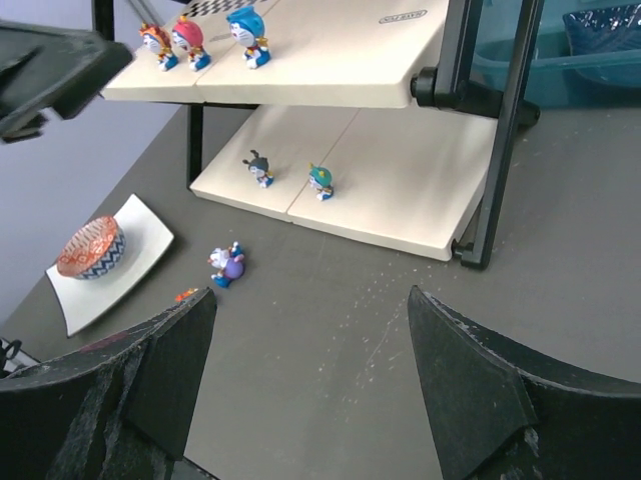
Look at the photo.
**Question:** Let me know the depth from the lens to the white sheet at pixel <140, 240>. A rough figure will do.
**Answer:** The depth at the white sheet at pixel <140, 240> is 26 in.

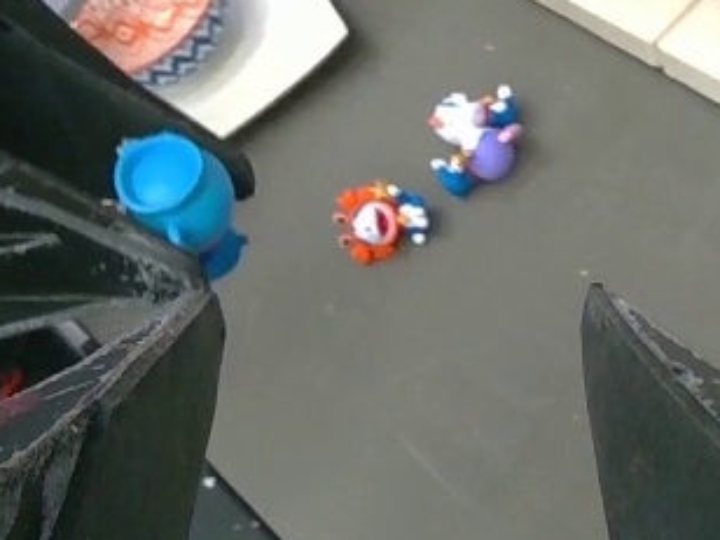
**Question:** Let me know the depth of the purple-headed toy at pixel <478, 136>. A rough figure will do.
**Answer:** The depth at the purple-headed toy at pixel <478, 136> is 19 in.

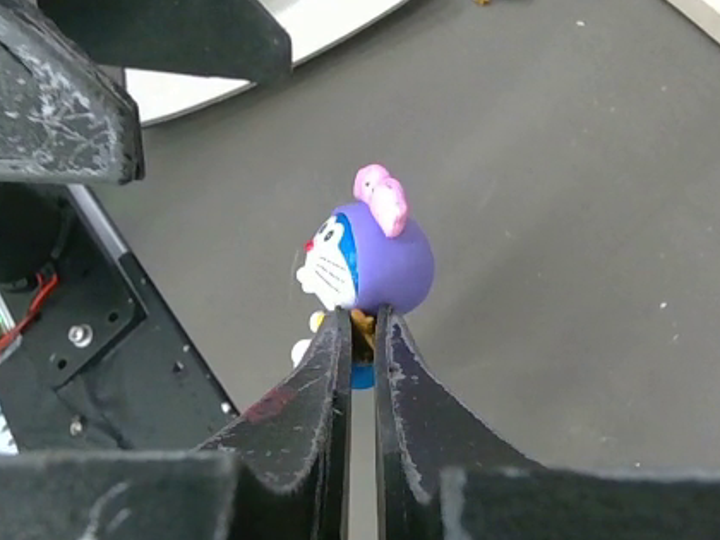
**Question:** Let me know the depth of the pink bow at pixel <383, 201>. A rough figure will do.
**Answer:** The depth at the pink bow at pixel <383, 201> is 6 in.

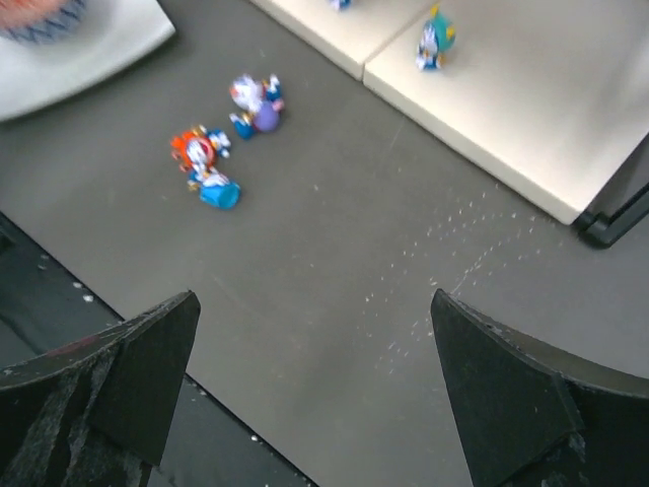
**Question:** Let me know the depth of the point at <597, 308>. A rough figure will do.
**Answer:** The depth at the point at <597, 308> is 12 in.

